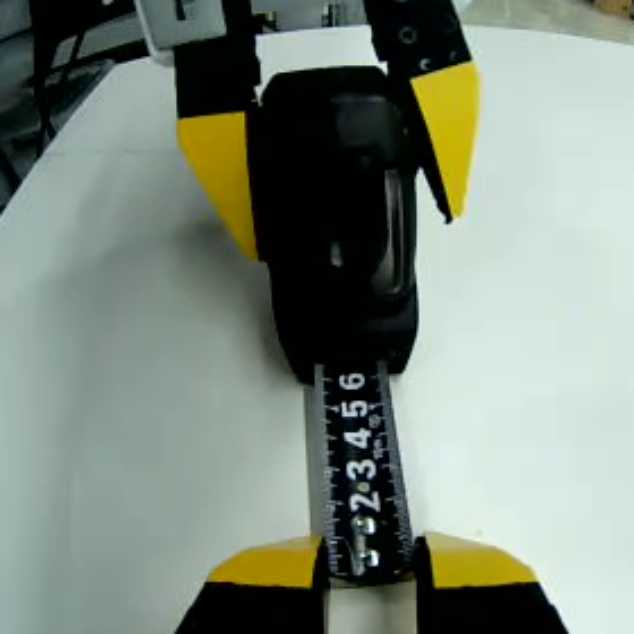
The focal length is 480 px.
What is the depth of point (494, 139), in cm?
26.4
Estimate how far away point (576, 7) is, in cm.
325.7
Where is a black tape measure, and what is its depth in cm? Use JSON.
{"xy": [367, 515], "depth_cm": 12.1}
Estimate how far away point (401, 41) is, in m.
0.12
